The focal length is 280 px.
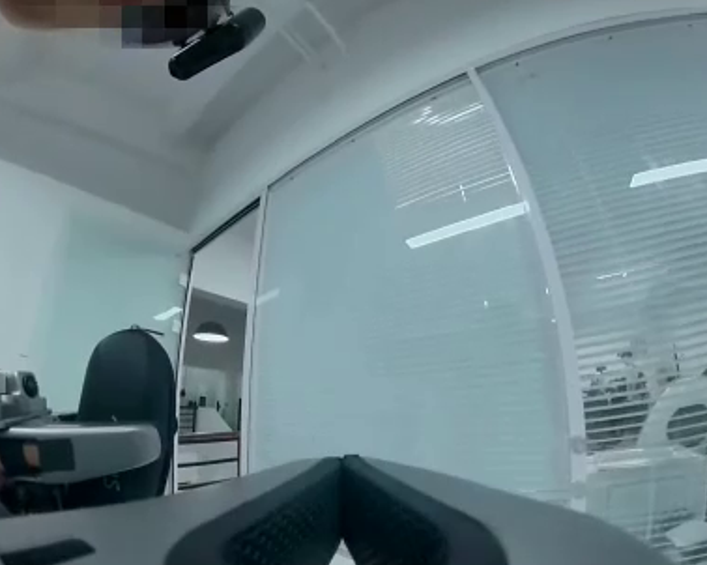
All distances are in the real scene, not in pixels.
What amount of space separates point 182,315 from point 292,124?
1.411 m

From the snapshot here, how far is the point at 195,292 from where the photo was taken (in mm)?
2007

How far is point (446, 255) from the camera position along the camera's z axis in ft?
2.502

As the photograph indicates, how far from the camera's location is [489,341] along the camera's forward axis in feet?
2.063

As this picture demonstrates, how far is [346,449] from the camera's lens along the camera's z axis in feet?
2.441

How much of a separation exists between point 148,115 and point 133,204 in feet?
2.727

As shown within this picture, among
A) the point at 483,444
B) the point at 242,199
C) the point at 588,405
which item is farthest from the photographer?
the point at 242,199

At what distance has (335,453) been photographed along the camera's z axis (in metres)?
0.760

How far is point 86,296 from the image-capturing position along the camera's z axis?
50.85 inches

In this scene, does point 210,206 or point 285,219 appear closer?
point 285,219

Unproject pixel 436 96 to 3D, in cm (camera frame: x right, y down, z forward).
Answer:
(30.8, -69.2, 95.8)

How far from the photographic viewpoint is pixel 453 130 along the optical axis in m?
0.869

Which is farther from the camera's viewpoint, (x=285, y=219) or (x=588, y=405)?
(x=285, y=219)

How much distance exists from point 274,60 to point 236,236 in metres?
1.269

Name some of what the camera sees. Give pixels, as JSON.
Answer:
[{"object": "case", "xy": [128, 378]}]

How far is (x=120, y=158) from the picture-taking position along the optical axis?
1740 mm

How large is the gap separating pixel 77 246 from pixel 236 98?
154.6 centimetres

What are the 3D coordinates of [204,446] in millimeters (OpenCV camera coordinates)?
(-1174, 1269, 1827)
